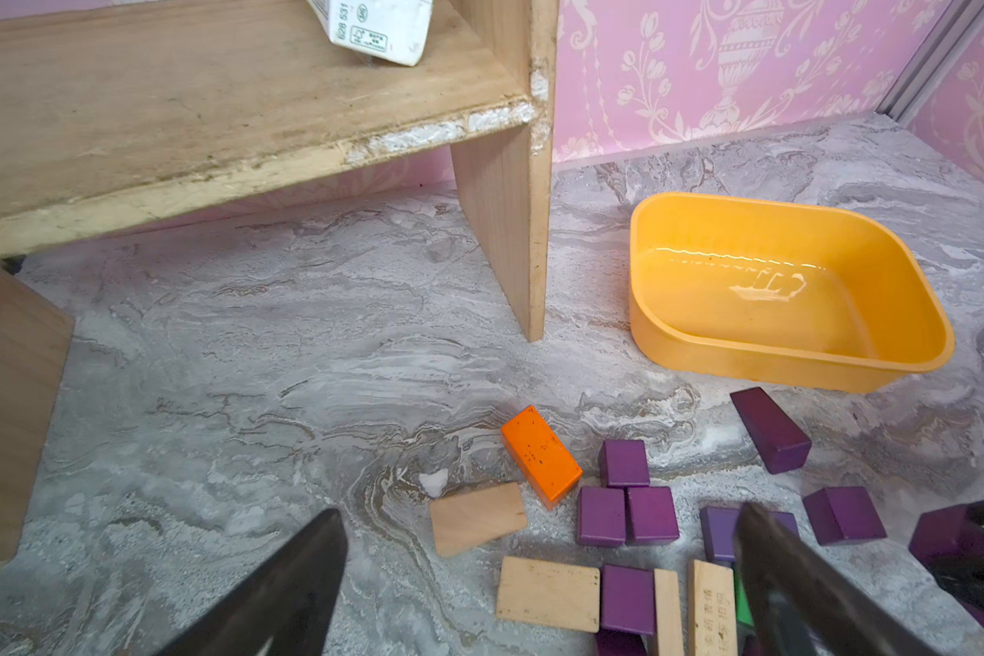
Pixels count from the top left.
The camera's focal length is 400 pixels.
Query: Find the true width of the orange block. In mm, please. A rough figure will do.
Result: 32
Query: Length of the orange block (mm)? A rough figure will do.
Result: 60
